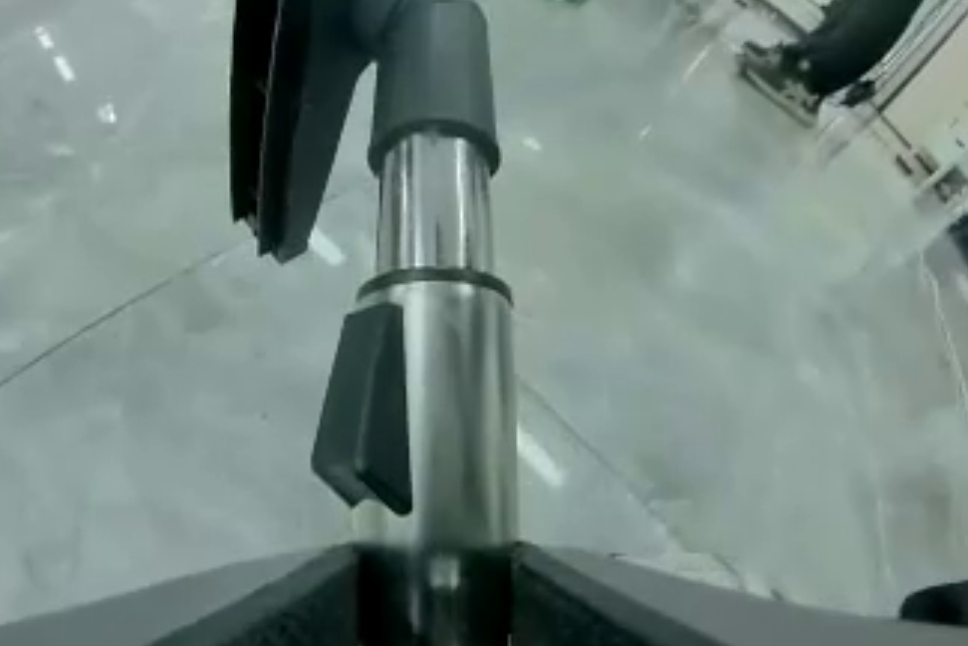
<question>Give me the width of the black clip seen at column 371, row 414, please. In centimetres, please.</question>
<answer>The black clip seen at column 371, row 414 is roughly 1.9 cm across.</answer>
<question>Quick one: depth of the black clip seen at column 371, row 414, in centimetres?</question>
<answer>The range from the camera to the black clip seen at column 371, row 414 is 9.8 cm.</answer>
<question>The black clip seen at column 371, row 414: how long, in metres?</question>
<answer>Tip to tip, the black clip seen at column 371, row 414 measures about 0.044 m.</answer>
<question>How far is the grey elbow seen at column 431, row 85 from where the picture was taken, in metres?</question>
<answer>Along the camera's viewing axis, the grey elbow seen at column 431, row 85 is 0.112 m out.</answer>
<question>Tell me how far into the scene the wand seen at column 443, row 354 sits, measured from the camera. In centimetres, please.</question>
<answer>The camera is separated from the wand seen at column 443, row 354 by 10.3 cm.</answer>
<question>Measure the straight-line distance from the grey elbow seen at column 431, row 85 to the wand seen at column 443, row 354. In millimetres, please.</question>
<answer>The direct distance between the grey elbow seen at column 431, row 85 and the wand seen at column 443, row 354 works out to 71 mm.</answer>
